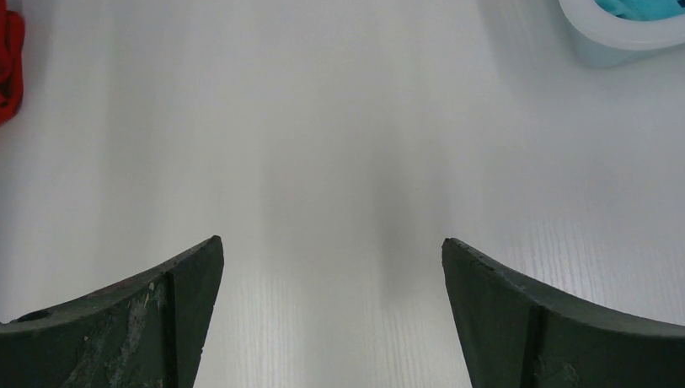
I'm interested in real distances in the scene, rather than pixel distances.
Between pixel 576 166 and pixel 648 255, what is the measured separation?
74 millimetres

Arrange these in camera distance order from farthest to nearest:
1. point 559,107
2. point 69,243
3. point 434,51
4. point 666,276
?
point 69,243, point 434,51, point 559,107, point 666,276

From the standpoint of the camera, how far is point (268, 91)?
36.3cm

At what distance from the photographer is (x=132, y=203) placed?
0.395 metres

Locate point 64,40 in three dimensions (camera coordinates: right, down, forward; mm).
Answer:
(-377, -209, 488)

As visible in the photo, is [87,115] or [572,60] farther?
[87,115]

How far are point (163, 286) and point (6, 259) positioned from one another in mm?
510

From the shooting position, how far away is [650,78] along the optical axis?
0.259 m

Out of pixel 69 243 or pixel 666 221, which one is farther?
pixel 69 243

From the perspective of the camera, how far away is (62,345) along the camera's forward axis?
0.062 metres

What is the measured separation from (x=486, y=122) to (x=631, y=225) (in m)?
0.122

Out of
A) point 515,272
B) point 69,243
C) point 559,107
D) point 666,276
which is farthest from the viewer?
point 69,243

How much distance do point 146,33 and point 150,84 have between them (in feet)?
0.239

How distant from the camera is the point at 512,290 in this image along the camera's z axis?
0.091 metres

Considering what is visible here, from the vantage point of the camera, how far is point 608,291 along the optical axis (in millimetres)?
244

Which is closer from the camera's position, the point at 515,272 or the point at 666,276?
the point at 515,272

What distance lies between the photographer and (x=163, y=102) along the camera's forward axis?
406 mm

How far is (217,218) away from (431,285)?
0.211 metres

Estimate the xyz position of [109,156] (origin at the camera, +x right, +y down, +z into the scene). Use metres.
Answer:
(-0.270, -0.044, 0.419)

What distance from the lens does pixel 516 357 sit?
87mm

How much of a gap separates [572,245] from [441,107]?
14.3 centimetres

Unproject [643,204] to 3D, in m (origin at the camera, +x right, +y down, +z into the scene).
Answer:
(0.206, 0.007, 0.247)

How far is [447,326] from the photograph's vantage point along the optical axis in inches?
10.75
